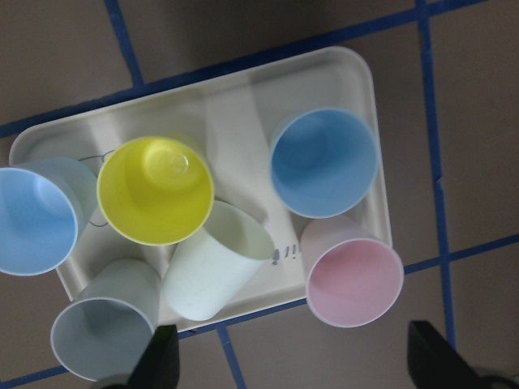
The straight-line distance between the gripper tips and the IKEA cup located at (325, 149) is 19.6 cm.
